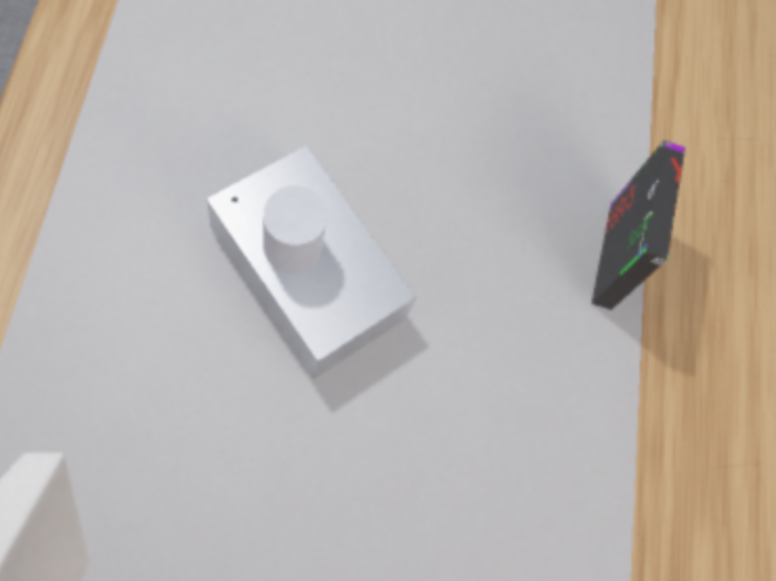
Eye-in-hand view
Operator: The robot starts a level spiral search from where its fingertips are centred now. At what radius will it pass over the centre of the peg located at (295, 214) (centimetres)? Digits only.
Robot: 16
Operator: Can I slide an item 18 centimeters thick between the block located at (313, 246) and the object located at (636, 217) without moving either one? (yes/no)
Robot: No.
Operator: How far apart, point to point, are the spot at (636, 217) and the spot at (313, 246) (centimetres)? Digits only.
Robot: 16
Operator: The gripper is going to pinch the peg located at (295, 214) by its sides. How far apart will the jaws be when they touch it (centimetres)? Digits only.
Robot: 3
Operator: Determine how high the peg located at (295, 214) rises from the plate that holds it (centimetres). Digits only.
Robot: 4
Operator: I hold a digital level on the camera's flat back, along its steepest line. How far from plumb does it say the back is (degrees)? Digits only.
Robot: 70
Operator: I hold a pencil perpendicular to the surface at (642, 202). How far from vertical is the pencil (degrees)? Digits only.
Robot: 89
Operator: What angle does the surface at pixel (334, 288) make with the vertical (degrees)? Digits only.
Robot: 90
